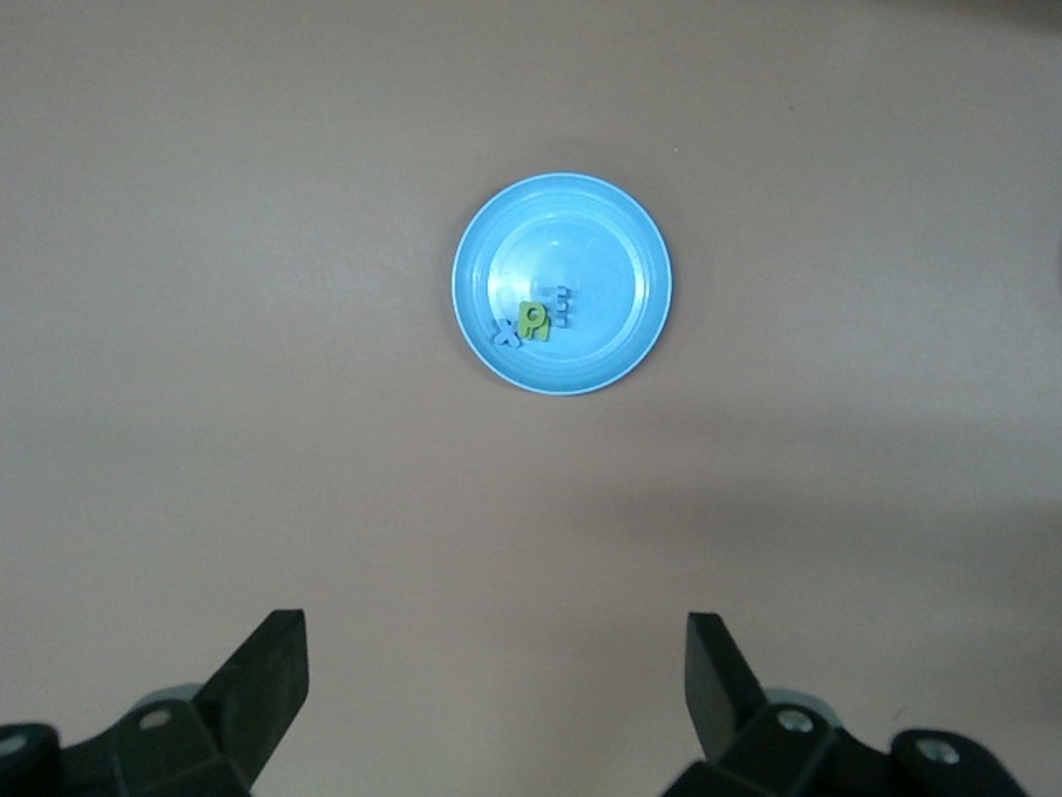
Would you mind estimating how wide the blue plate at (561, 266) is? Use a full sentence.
The estimated width of the blue plate at (561, 266) is 198 mm.
